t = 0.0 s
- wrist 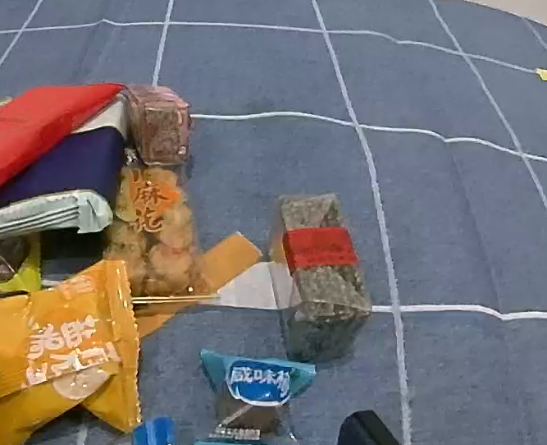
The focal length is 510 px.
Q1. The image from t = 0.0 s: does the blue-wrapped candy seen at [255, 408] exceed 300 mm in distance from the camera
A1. no

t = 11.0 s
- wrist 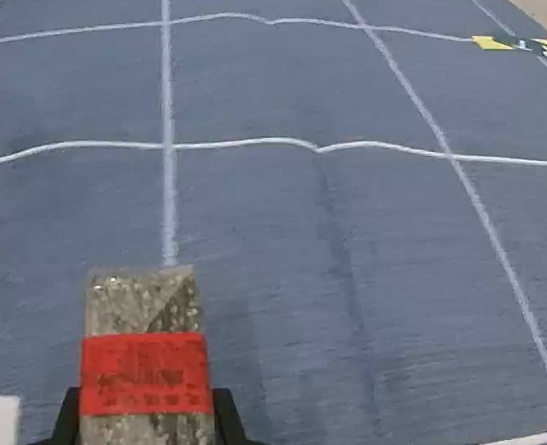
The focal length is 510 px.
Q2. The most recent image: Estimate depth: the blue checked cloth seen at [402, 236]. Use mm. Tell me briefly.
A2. Looks like 178 mm.

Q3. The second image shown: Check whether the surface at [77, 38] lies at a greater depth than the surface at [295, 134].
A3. yes

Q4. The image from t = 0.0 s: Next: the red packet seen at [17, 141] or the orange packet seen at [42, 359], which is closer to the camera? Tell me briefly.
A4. Pretty sure it's the orange packet.

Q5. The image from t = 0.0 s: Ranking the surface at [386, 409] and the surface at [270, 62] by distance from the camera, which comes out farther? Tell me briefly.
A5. Farther: the surface at [270, 62]

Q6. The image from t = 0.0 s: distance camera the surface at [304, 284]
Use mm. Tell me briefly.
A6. Estimated at 182 mm.

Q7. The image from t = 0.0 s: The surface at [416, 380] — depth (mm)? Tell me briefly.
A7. That's 200 mm.

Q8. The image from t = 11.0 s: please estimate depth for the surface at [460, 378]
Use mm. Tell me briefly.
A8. 141 mm or so.

